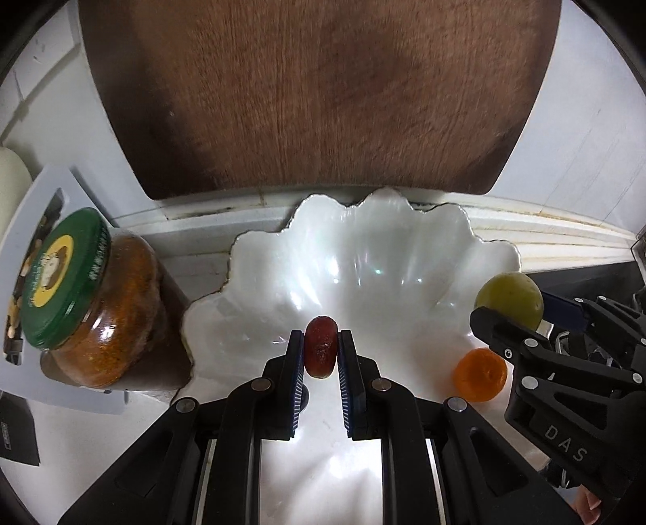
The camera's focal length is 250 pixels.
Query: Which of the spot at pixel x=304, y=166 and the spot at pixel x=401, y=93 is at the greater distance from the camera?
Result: the spot at pixel x=304, y=166
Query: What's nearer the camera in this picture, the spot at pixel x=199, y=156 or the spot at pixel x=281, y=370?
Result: the spot at pixel x=281, y=370
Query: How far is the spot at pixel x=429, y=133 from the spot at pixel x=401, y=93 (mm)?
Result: 32 millimeters
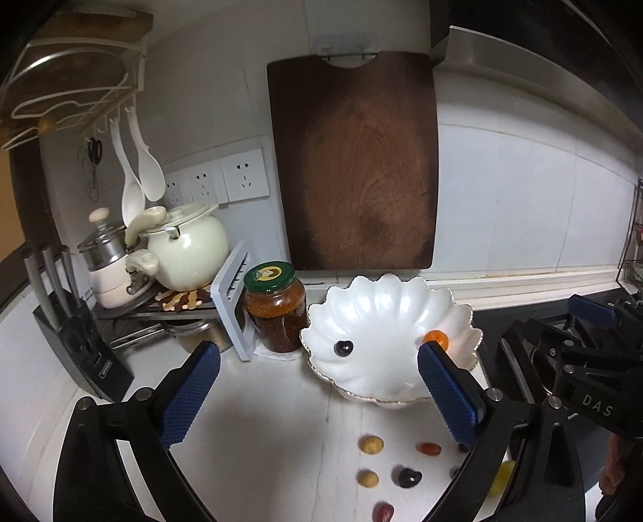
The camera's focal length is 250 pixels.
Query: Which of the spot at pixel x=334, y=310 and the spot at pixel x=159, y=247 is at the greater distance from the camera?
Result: the spot at pixel x=334, y=310
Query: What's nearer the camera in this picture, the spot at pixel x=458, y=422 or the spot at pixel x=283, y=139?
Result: the spot at pixel x=458, y=422
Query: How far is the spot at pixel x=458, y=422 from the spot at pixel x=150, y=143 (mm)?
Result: 621 millimeters
